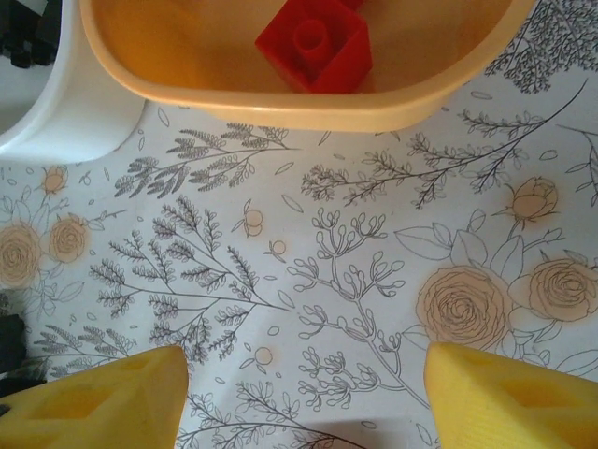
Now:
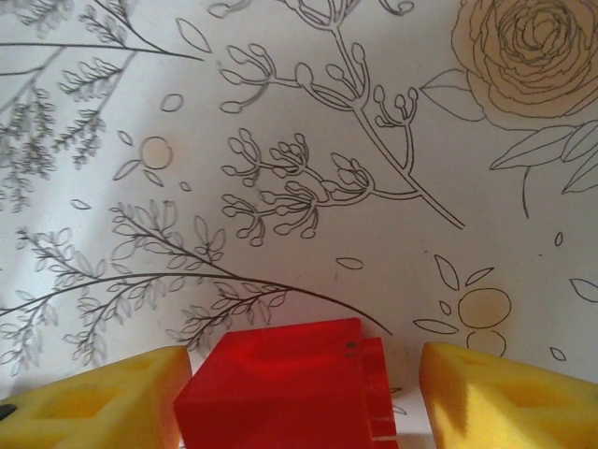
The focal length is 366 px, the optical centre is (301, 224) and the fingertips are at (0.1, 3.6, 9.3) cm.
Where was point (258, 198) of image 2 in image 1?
[318, 384]
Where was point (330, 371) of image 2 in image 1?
out of view
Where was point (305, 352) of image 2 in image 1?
out of view
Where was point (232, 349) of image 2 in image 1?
out of view
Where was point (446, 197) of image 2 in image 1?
[419, 391]
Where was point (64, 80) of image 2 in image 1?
[218, 315]
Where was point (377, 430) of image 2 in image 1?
out of view
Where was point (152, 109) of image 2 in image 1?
[263, 333]
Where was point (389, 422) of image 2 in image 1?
out of view
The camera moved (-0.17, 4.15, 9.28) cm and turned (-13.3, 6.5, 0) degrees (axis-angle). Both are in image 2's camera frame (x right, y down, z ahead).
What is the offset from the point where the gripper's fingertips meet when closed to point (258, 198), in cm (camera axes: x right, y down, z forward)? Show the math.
Match in image 1: (318, 384)
Lens distortion: small
With the camera's turn undone = (318, 384) rotated by (13.3, -6.5, 0) degrees = (277, 291)
Shift in y = 291 − 198 = 93 px
Pixels from centre = 291 − 224 = 67 px
Depth = (focal length × move down − pixels from centre × move ahead) ÷ shift = (366 × 4.15 − 67 × 9.28) ÷ 93 = (1518.9 − 621.76) ÷ 93 = 897.14 ÷ 93 = 9.6 cm
Right of the camera = (x − centre x) × depth ÷ focal length = (258 − 301) × 9.6 ÷ 366 = -1.1 cm
Down from the camera = (y − centre y) × depth ÷ focal length = (198 − 224) × 9.6 ÷ 366 = -0.7 cm
Offset = (right, down, depth) − fingertips = (-1.1, -0.7, 9.6) − (0.1, 3.6, 9.3) = (-1.2, -4.3, 0.3) cm
If I closed now, would that point be between the fingertips? no
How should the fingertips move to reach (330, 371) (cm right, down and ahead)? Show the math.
Match in image 1: out of view, so can't triangulate
Depth ≈ 7.4 cm
Right of the camera = (x − centre x) × depth ÷ focal length = (330 − 301) × 7.4 ÷ 366 = 0.6 cm
Down from the camera = (y − centre y) × depth ÷ focal length = (371 − 224) × 7.4 ÷ 366 = 3.0 cm
Offset = (right, down, depth) − fingertips = (0.6, 3.0, 7.4) − (0.1, 3.6, 9.3) = (0.5, -0.6, -1.9) cm
If I closed now, would that point be between the fingertips? maybe
